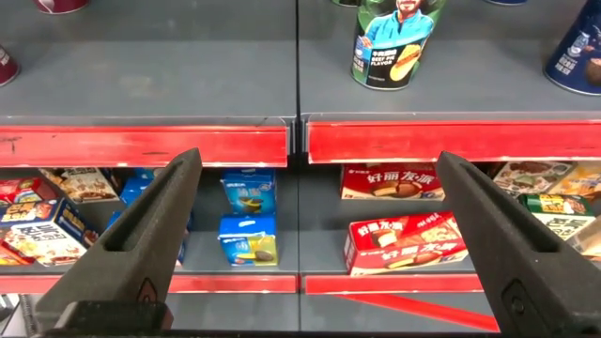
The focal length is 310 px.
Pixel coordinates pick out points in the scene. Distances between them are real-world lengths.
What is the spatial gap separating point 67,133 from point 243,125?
0.551ft

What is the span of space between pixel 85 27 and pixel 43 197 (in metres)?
0.436

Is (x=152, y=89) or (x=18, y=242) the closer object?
(x=152, y=89)

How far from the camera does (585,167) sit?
1.954 feet

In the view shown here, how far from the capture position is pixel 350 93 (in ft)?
1.024

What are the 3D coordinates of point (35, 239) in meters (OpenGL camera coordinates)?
(-0.506, -0.138, -0.583)

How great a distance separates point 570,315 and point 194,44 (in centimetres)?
40.8

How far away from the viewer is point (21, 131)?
0.290m

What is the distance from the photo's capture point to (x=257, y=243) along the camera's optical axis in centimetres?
56.4

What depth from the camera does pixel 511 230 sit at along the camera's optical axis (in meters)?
0.083

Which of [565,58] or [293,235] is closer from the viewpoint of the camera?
[565,58]

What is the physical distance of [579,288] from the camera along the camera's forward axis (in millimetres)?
67

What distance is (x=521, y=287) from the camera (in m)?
0.077

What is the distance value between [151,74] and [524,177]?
0.703 m

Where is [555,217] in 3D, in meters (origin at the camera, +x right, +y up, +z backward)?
(0.440, -0.085, -0.523)

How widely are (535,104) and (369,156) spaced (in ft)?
0.557

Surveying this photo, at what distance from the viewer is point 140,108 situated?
303mm

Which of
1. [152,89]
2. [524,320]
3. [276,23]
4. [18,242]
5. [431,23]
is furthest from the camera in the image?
[18,242]

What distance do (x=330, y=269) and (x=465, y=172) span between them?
570 millimetres

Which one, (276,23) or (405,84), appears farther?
(276,23)

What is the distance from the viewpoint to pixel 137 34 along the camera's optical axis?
395mm

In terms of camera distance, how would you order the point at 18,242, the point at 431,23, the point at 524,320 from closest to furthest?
1. the point at 524,320
2. the point at 431,23
3. the point at 18,242

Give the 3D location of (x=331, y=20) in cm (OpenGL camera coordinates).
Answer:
(4.3, 19.8, -40.9)
